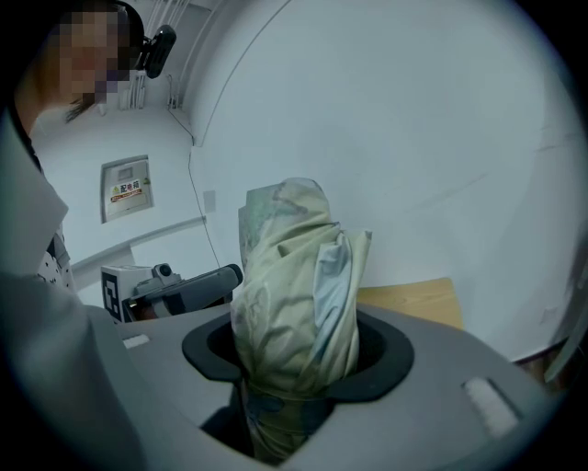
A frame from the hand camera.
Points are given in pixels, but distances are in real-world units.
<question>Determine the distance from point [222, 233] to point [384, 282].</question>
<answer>121.8 cm.</answer>
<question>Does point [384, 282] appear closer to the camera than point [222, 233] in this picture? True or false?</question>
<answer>True.</answer>
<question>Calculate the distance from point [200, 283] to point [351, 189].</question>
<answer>43.1 cm.</answer>
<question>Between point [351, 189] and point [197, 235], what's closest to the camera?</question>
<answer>Point [351, 189].</answer>
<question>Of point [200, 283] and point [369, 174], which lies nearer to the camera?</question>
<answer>Point [200, 283].</answer>
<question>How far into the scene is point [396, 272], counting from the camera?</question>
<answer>37.7 cm.</answer>
